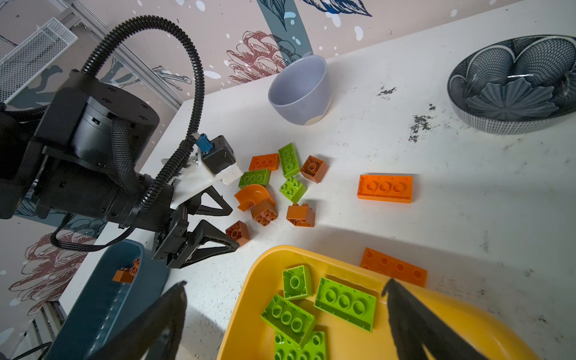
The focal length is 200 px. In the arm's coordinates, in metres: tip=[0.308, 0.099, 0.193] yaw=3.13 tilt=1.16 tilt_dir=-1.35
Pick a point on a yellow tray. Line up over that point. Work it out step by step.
Yellow tray: at (249, 338)
Going straight down, the gripper lands at: (359, 316)
Offset right in the image ≈ -0.128 m
Offset up in the image ≈ -0.017 m
Image right, in the arm's axes = (cos(yaw), sin(yaw)) = (cos(3.13), sin(3.13)) = (-1.000, 0.012)
Image up, in the arm's axes = (-sin(yaw), cos(yaw)) = (-0.012, -1.000)
Move = offset right × image right + offset up × image up = -0.128 × (-1.000, 0.012) + (-0.017) × (-0.012, -1.000) = (0.128, 0.015) m
Target = tip + move = (0.308, 0.099) + (0.128, 0.015) = (0.436, 0.114) m
Length of the move = √(0.128² + 0.015²) = 0.129 m
Already lined up (within 0.02 m)? 0.129 ≥ 0.02, so no
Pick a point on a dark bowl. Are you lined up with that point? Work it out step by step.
Dark bowl: at (513, 84)
Going straight down, the gripper lands at: (359, 316)
Offset right in the image ≈ 0.228 m
Offset up in the image ≈ 0.209 m
Image right, in the arm's axes = (cos(yaw), sin(yaw)) = (cos(3.13), sin(3.13)) = (-1.000, 0.012)
Image up, in the arm's axes = (-sin(yaw), cos(yaw)) = (-0.012, -1.000)
Move = offset right × image right + offset up × image up = 0.228 × (-1.000, 0.012) + 0.209 × (-0.012, -1.000) = (-0.231, -0.206) m
Target = tip + move = (0.308, 0.099) + (-0.231, -0.206) = (0.077, -0.107) m
Length of the move = √((-0.231)² + (-0.206)²) = 0.310 m
Lined up (within 0.02 m)? 0.310 ≥ 0.02, so no
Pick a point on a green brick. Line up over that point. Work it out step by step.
Green brick: at (340, 300)
Going straight down, the gripper lands at: (359, 316)
Offset right in the image ≈ -0.018 m
Offset up in the image ≈ 0.015 m
Image right, in the arm's axes = (cos(yaw), sin(yaw)) = (cos(3.13), sin(3.13)) = (-1.000, 0.012)
Image up, in the arm's axes = (-sin(yaw), cos(yaw)) = (-0.012, -1.000)
Move = offset right × image right + offset up × image up = -0.018 × (-1.000, 0.012) + 0.015 × (-0.012, -1.000) = (0.018, -0.015) m
Target = tip + move = (0.308, 0.099) + (0.018, -0.015) = (0.326, 0.084) m
Length of the move = √(0.018² + (-0.015)²) = 0.023 m
Already lined up (within 0.02 m)? 0.023 ≥ 0.02, so no
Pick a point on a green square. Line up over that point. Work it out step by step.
Green square: at (297, 275)
Going straight down, the gripper lands at: (359, 316)
Offset right in the image ≈ -0.069 m
Offset up in the image ≈ 0.043 m
Image right, in the arm's axes = (cos(yaw), sin(yaw)) = (cos(3.13), sin(3.13)) = (-1.000, 0.012)
Image up, in the arm's axes = (-sin(yaw), cos(yaw)) = (-0.012, -1.000)
Move = offset right × image right + offset up × image up = -0.069 × (-1.000, 0.012) + 0.043 × (-0.012, -1.000) = (0.068, -0.044) m
Target = tip + move = (0.308, 0.099) + (0.068, -0.044) = (0.376, 0.055) m
Length of the move = √(0.068² + (-0.044)²) = 0.081 m
Already lined up (within 0.02 m)? 0.081 ≥ 0.02, so no
